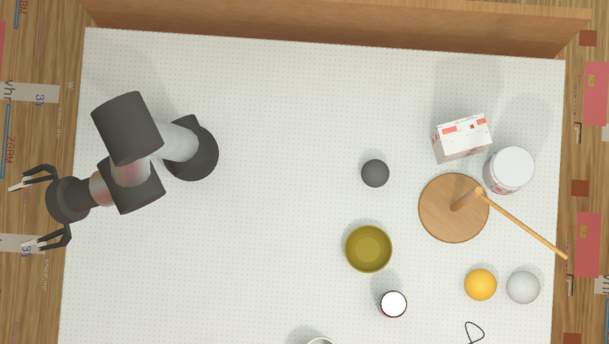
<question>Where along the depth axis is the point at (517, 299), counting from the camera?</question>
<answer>2.76 m</answer>
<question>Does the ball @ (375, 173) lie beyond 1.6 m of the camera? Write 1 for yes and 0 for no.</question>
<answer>1</answer>
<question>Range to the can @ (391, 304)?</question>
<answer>2.68 m</answer>
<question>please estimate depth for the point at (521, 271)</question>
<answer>2.77 m</answer>
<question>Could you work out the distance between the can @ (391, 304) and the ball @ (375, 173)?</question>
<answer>0.27 m</answer>
